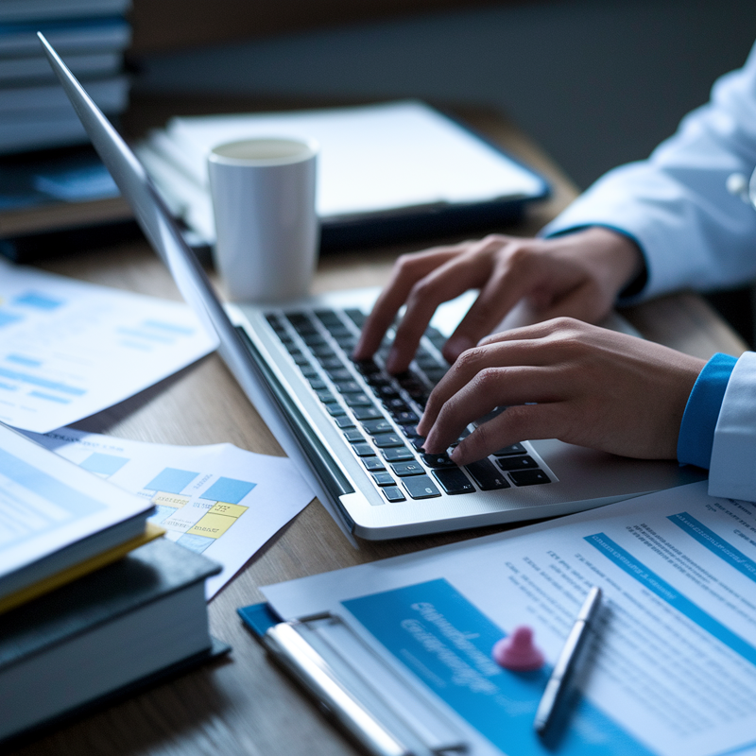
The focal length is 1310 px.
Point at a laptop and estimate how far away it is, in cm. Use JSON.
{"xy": [363, 398], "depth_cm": 78.7}
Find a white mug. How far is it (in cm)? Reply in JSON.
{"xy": [266, 216], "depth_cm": 90.0}
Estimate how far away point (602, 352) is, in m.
0.751
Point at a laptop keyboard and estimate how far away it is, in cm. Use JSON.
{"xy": [391, 410], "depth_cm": 77.7}
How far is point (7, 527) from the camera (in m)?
0.587
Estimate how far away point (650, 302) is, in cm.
99.6
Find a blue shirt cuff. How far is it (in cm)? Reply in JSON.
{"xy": [704, 411], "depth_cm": 73.2}
